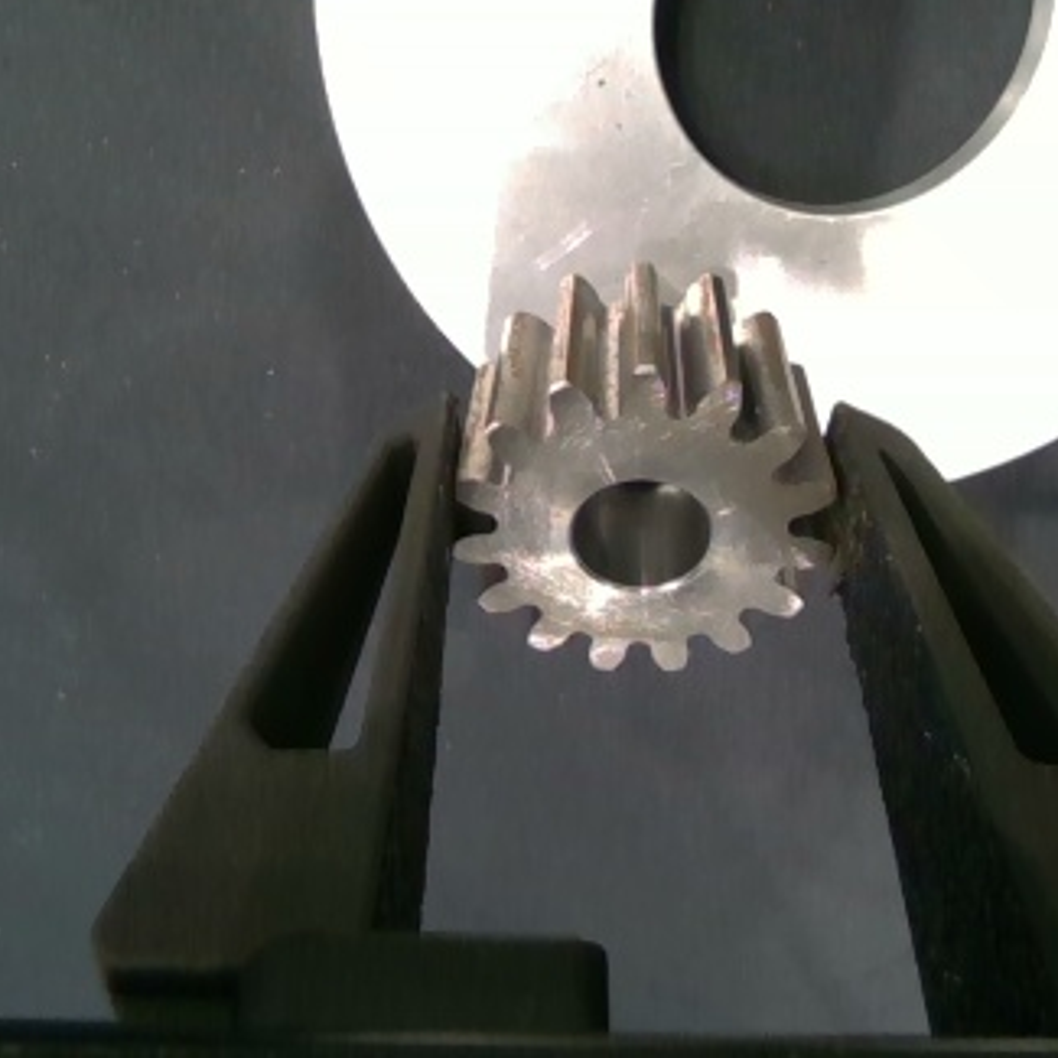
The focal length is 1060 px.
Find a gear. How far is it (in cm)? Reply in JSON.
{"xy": [649, 470], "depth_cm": 10.9}
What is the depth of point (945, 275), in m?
0.153
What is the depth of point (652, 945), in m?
0.220
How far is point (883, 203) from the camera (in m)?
0.151
